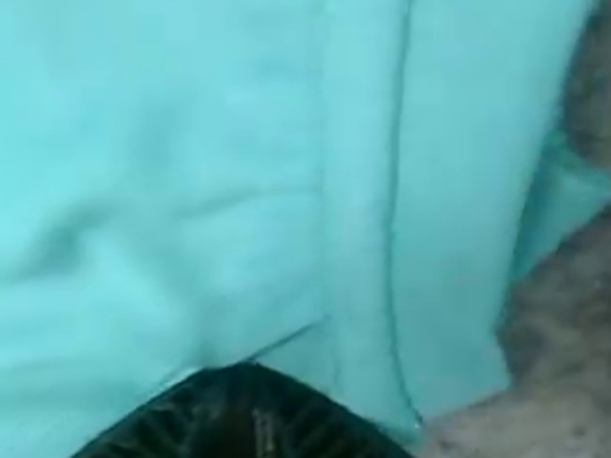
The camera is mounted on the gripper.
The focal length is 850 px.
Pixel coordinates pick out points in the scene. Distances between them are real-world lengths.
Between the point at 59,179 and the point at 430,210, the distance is 4.6 cm.
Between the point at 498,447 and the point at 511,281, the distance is 2.8 cm.
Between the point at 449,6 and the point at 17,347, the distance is 7.3 cm.
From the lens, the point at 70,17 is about 9.8 cm away.
